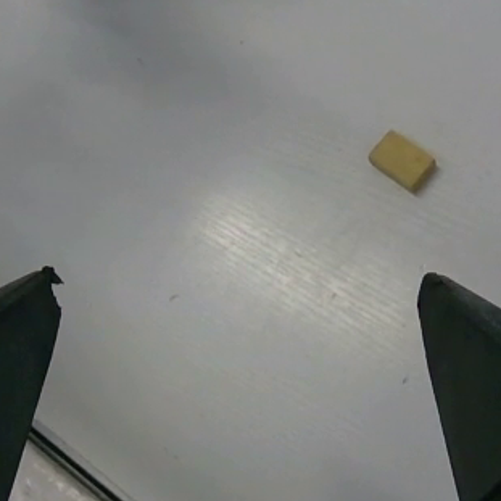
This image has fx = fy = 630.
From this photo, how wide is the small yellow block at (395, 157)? 0.9 inches.
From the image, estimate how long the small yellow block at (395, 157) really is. 1.3 inches.
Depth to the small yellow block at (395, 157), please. 14.2 inches.
